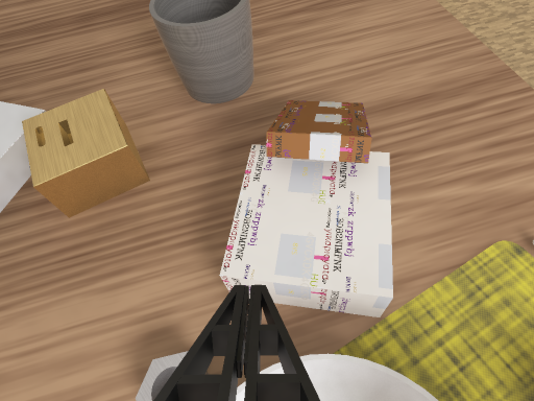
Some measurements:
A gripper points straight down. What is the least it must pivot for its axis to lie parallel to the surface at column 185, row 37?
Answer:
1 deg
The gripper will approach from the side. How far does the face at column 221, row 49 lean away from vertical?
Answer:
3 deg
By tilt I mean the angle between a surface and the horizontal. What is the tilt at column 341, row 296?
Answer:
89 deg
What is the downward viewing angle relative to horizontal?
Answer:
57 deg
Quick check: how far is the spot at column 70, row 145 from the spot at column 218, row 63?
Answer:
6 inches
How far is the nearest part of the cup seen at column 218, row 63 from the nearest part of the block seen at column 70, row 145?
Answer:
3 inches
